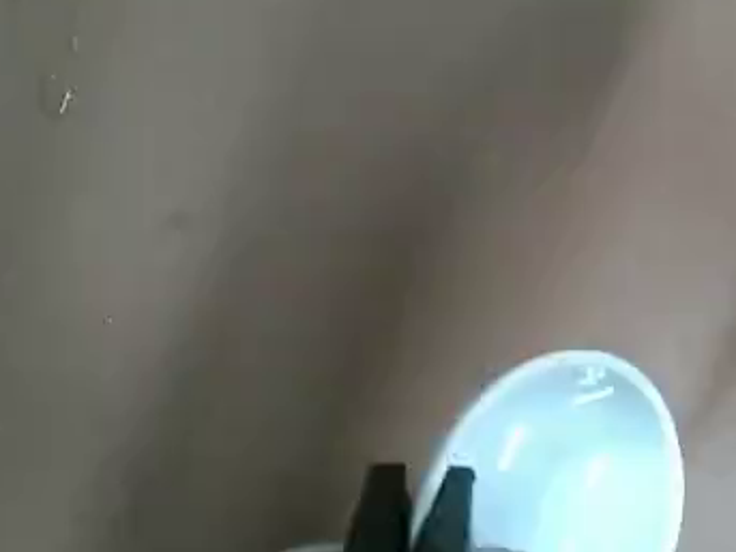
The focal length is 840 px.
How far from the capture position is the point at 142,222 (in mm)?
381

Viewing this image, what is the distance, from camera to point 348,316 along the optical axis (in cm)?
42.9

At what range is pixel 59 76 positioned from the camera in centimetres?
34.6

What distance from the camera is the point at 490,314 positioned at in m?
0.452

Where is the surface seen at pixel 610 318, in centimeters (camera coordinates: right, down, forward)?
(14.2, 2.5, 47.6)

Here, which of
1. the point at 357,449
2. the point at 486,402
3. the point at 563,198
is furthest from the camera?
the point at 357,449

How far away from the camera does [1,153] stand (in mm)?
354

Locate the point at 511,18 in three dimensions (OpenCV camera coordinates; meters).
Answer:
(0.068, -0.121, 0.382)

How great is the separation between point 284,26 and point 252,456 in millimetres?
222

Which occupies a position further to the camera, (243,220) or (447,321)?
(447,321)

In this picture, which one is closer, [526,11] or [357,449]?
[526,11]

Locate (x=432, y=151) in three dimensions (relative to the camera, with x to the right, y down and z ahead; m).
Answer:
(0.032, -0.060, 0.401)

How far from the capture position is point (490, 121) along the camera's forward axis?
1.320 ft

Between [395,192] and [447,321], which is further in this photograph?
[447,321]

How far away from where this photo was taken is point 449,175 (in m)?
0.409

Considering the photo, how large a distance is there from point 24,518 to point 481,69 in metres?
0.310

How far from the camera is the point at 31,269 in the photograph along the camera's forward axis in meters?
0.378

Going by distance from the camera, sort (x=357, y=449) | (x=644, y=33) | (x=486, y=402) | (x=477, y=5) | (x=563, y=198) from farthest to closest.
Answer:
(x=357, y=449) → (x=563, y=198) → (x=644, y=33) → (x=477, y=5) → (x=486, y=402)

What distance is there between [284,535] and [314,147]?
226 mm

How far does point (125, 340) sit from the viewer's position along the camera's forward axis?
15.87 inches

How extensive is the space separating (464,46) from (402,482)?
280 mm

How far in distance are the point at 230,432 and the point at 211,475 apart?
2.7cm

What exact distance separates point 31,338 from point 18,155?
8.5 cm
